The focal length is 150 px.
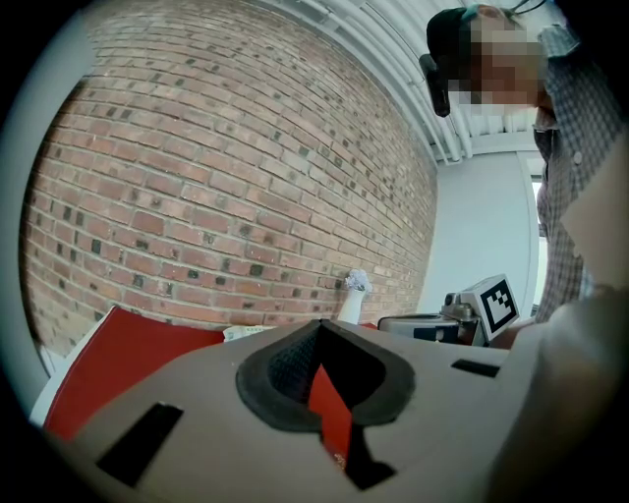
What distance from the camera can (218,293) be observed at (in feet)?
1.335

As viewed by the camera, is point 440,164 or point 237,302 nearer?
point 237,302

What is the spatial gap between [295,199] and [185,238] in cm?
37.4

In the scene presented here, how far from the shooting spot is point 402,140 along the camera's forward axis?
0.909 metres

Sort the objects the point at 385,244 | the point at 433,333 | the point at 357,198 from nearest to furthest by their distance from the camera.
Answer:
the point at 433,333 < the point at 357,198 < the point at 385,244

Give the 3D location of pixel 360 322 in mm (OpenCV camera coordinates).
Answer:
(259, 443, 821)

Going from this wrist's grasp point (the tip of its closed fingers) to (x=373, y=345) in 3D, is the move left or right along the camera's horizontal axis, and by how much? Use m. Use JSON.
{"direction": "right", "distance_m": 0.021}

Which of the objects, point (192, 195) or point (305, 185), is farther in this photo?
point (305, 185)

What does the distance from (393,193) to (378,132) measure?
1.315ft

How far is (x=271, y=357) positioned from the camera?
0.176 ft

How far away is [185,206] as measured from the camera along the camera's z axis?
33.0cm

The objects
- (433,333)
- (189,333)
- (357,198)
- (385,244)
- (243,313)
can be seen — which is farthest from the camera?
(385,244)

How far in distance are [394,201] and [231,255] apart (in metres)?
0.953

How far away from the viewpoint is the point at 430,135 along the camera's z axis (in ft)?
3.691

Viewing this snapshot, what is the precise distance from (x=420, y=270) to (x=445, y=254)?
0.399 m

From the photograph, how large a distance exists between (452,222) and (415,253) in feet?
2.426

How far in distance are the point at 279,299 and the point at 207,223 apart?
35.1 centimetres

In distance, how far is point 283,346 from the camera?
0.208 ft

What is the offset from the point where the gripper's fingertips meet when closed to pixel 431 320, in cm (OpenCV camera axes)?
(14.5, 4.2, 4.7)

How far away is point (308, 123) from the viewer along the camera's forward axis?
0.496 m

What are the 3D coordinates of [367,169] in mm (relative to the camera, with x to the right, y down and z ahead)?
(263, -421, 706)

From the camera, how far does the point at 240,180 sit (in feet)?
1.331

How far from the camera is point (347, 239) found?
0.677 m

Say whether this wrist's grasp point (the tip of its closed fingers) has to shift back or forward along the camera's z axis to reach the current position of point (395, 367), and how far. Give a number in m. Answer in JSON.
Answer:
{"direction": "back", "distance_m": 0.065}

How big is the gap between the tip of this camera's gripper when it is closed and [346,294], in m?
0.649

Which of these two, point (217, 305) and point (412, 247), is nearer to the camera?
point (217, 305)

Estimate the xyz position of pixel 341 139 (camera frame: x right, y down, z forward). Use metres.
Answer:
(0.114, -0.509, 0.595)
